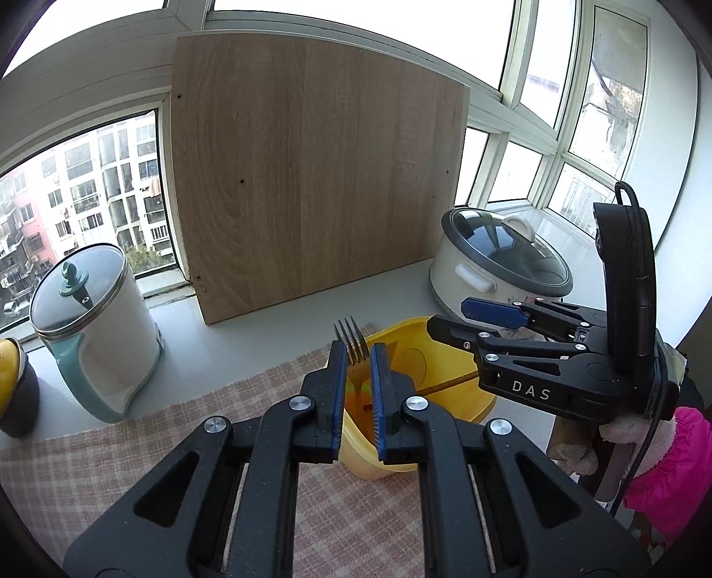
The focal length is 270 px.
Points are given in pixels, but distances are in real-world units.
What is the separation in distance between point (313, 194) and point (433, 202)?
0.28 meters

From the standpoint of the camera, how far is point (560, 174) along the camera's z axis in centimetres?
115.7

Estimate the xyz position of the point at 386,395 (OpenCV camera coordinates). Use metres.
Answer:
(0.009, 0.036, 0.082)

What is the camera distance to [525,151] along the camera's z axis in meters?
0.99

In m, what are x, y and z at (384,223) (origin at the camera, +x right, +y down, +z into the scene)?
(0.050, -0.105, 0.494)

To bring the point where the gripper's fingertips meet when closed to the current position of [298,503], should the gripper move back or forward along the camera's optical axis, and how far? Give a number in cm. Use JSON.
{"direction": "forward", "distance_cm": 8.1}

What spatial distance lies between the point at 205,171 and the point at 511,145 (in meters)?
1.11

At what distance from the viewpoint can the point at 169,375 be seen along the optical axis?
0.963 ft

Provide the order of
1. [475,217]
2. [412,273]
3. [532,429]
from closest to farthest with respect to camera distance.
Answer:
[532,429], [475,217], [412,273]

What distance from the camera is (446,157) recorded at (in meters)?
0.50

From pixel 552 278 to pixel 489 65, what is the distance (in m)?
0.69

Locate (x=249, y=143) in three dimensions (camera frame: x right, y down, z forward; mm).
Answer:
(-135, -172, 293)

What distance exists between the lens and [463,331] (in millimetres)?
167

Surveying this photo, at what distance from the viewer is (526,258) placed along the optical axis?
382mm

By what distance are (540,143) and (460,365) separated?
1179 mm

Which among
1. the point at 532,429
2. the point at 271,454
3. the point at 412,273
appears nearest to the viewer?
the point at 271,454

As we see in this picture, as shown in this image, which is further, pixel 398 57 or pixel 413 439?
pixel 398 57

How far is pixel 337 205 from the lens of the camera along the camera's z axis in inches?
16.41

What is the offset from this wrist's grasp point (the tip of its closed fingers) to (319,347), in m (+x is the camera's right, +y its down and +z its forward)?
(-0.054, 0.061, 0.256)

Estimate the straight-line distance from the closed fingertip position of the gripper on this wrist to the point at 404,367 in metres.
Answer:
0.18

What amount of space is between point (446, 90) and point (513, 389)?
1.747 feet

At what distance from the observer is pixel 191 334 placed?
357mm

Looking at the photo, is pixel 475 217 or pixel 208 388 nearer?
pixel 208 388

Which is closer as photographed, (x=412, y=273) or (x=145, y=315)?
(x=145, y=315)

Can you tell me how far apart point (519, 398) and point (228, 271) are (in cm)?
37.0

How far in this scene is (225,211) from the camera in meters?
0.32

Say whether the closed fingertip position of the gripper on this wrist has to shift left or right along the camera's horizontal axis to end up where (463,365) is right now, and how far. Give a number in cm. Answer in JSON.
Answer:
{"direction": "right", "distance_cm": 10.5}
